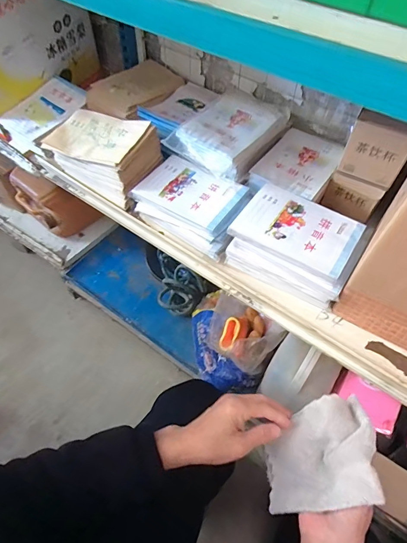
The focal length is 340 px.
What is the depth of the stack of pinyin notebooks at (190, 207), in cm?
67.4
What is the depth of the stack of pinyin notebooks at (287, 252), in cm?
59.3
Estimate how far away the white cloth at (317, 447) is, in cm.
41.1
